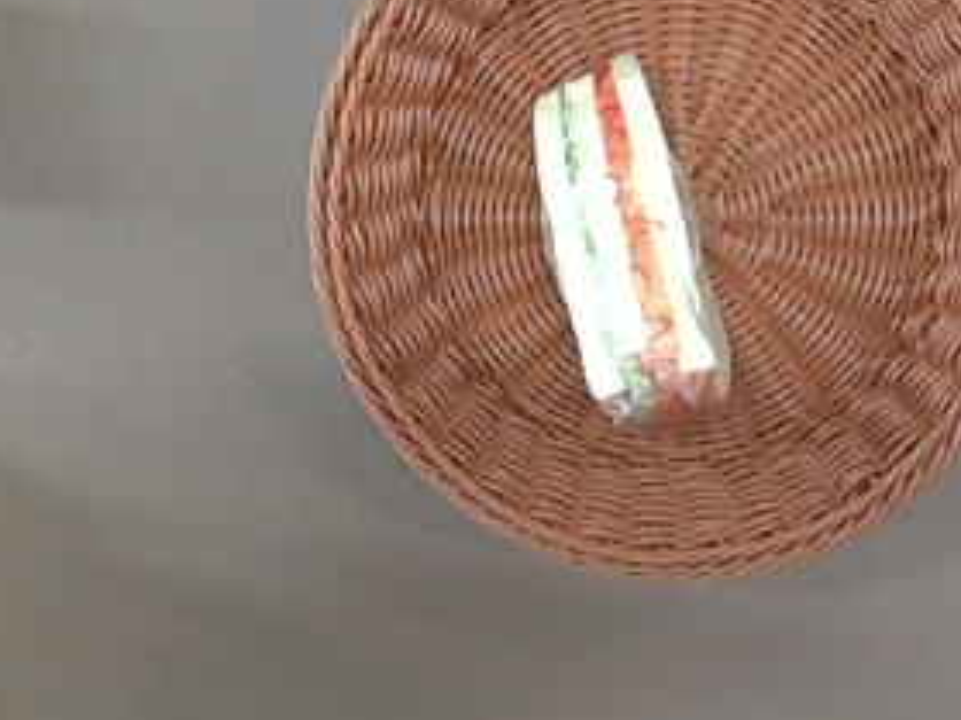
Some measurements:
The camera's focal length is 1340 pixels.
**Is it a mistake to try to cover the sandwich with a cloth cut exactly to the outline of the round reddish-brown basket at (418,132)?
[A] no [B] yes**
A

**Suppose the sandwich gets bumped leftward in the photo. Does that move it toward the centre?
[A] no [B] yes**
B

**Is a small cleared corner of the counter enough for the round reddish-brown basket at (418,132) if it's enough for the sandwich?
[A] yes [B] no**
B

